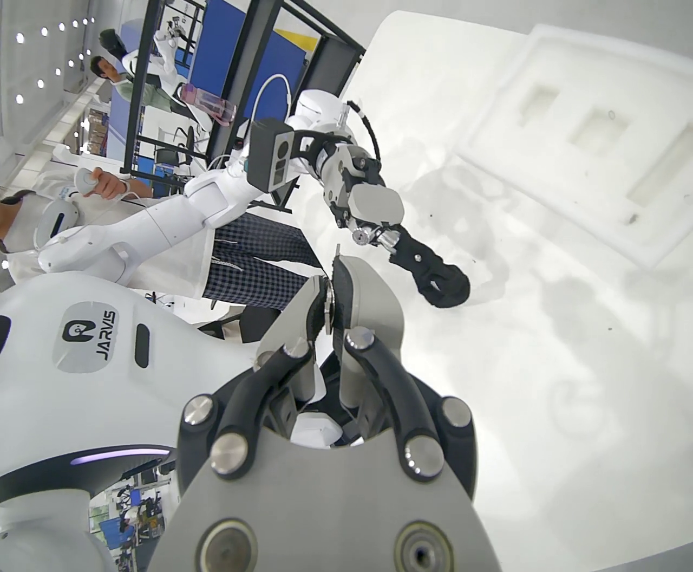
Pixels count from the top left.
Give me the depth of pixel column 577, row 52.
28.7cm
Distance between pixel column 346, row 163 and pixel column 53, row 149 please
663.3cm
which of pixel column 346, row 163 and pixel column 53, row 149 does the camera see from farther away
Pixel column 53, row 149
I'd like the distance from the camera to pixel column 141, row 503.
345.4cm
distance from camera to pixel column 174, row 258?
83.4cm
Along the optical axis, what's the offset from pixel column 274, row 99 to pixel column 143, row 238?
-136.0cm
